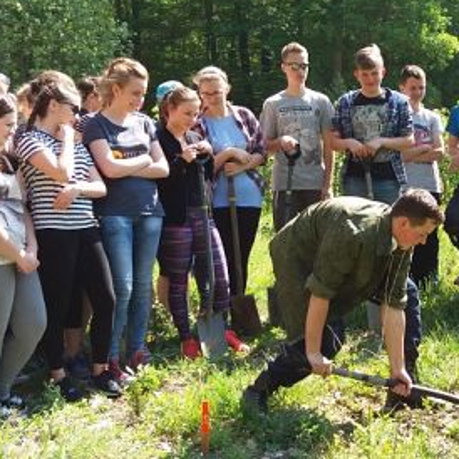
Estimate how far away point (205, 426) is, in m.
4.270
